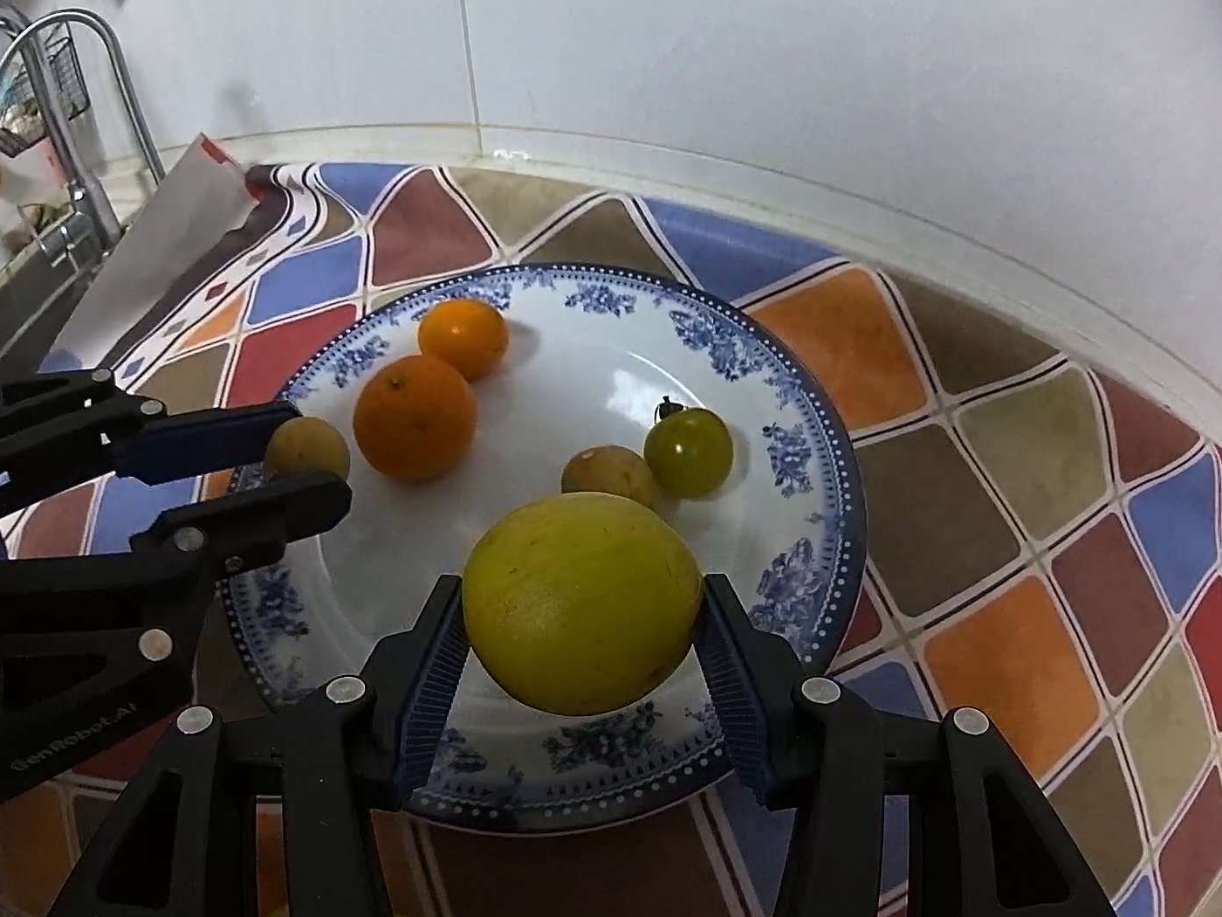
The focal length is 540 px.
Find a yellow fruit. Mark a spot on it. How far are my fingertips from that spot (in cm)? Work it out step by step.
Where the fingertips would meet: pixel (586, 588), depth ≈ 12.9 cm
Yellow fruit: pixel (581, 618), depth ≈ 9.5 cm
Ahead = object depth - fingertip depth = 9.5 - 12.9 = -3.4 cm
Right of the fingertips ≈ -0.1 cm
Down from the fingertips ≈ -0.4 cm
Distance = sqrt(ahead^2 + right^2 + down^2) = sqrt((-3.4)^2 + (-0.1)^2 + (-0.4)^2) = 3.4 cm
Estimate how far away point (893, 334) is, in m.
0.191
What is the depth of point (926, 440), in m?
0.188
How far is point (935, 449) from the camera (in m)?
0.185
